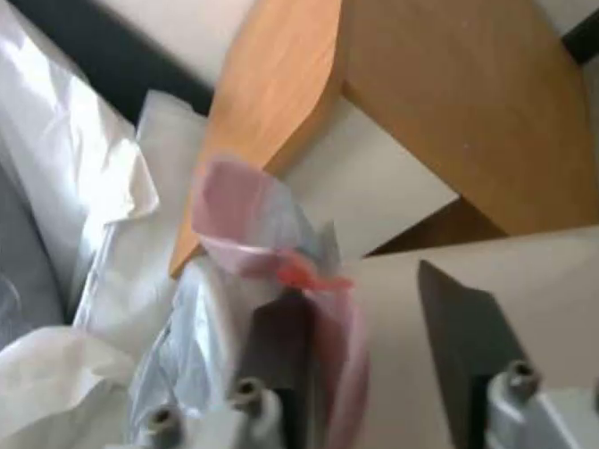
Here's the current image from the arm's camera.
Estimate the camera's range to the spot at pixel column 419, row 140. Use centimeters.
37.6 cm
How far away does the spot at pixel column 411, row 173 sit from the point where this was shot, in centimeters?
39.5 cm
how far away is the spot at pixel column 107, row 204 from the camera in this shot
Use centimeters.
69.8 cm
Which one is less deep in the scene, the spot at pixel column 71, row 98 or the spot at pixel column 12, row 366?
The spot at pixel column 12, row 366
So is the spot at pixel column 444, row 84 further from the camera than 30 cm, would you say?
Yes
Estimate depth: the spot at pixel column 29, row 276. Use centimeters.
70.6 cm
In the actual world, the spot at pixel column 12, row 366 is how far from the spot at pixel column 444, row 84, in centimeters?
49.8 cm
